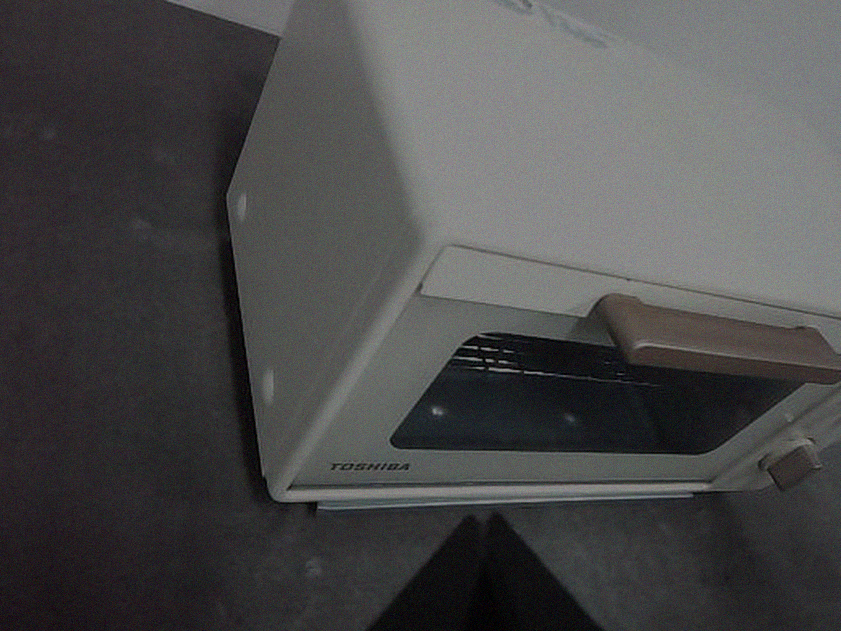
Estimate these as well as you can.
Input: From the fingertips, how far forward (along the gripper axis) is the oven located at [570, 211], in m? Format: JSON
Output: {"result_m": 0.169}
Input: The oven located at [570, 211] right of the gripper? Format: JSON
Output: {"result": true}
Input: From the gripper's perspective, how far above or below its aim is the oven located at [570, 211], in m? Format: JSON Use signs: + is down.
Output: {"down_m": -0.027}
